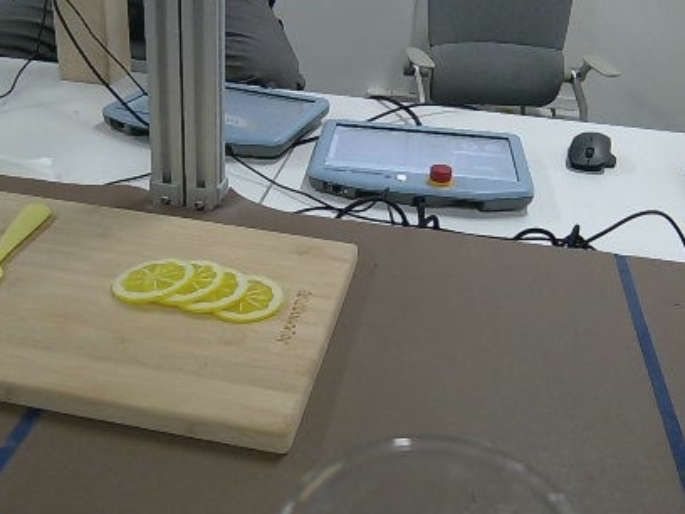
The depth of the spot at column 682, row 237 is 0.97 m.
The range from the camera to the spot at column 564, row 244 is 0.78 m.
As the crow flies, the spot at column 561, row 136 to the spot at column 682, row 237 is 0.36 m.
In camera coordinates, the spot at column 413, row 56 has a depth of 2.16 m.
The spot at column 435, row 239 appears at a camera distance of 0.71 m.
